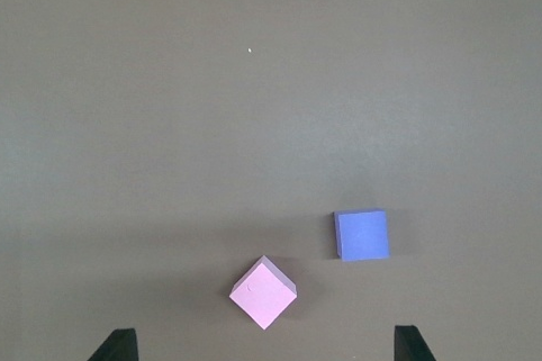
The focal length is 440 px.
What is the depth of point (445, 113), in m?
0.609
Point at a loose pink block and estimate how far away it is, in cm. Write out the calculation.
Location: (264, 292)
Opposite edges: (244, 273), (282, 312)
Size in the image = √((282 - 244)² + (312 - 273)²) = 54 px
Actual size ≈ 6.8 cm
Distance = focal length × actual size / size in the image = 440 × 6.8 / 54 = 55.4 cm
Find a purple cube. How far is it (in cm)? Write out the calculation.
Location: (362, 235)
Opposite edges: (335, 237), (387, 233)
Size in the image = √((387 - 335)² + (237 - 233)²) = 52 px
Actual size ≈ 6.6 cm
Distance = focal length × actual size / size in the image = 440 × 6.6 / 52 = 55.8 cm
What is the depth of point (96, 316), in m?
0.599
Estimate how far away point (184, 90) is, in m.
0.602
